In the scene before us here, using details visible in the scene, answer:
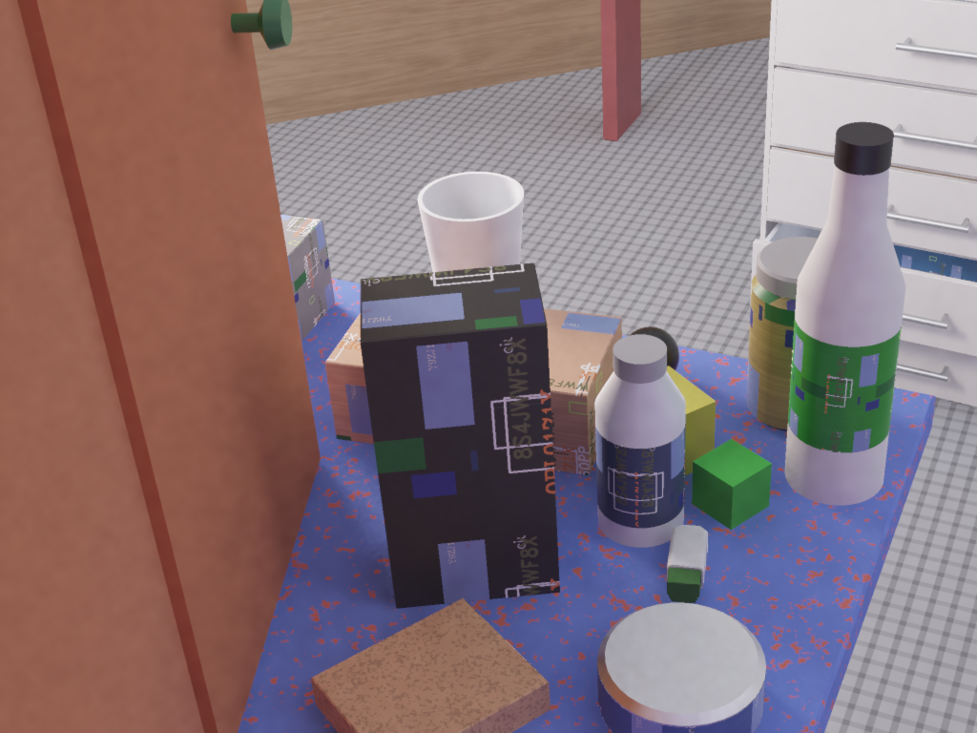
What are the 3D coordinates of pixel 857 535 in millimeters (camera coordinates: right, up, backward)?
(217, -100, -844)

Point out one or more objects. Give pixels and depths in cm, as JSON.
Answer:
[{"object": "plug", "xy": [686, 563], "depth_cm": 80.9}, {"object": "bottle", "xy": [847, 331], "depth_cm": 79.9}]

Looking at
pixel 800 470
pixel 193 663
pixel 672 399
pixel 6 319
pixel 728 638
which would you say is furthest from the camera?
pixel 800 470

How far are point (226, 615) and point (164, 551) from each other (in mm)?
93

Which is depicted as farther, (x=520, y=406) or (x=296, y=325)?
(x=296, y=325)

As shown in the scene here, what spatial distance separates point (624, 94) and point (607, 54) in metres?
0.128

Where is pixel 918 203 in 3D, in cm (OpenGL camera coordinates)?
(68.1, 25.8, -227.5)

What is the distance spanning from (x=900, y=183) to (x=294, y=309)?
162.3 centimetres

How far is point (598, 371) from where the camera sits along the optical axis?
0.895 m

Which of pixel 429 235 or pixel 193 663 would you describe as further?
pixel 429 235

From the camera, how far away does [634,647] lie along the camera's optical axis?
733mm

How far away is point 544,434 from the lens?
0.756 m

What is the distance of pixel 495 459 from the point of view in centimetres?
76.3

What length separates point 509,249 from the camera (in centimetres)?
99.0

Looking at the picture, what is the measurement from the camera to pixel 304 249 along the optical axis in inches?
40.93

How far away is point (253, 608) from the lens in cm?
77.5

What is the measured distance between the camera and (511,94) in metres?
3.635

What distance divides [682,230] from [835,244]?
2235mm
